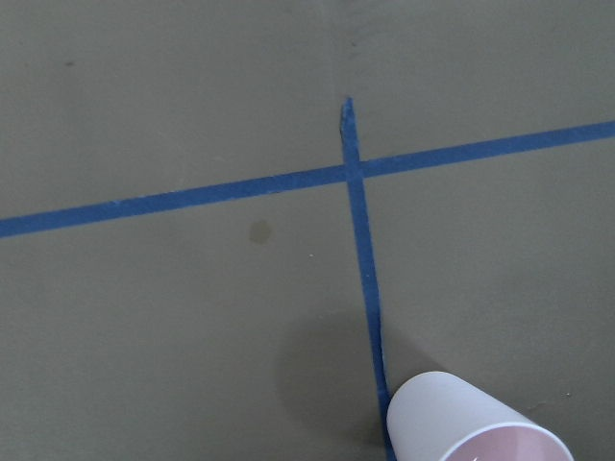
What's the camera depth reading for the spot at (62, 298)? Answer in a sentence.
The spot at (62, 298) sits about 248 millimeters away.
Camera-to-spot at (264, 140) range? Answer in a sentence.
The camera is 253 millimeters from the spot at (264, 140).
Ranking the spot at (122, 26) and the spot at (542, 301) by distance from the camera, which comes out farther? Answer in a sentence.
The spot at (542, 301) is farther.
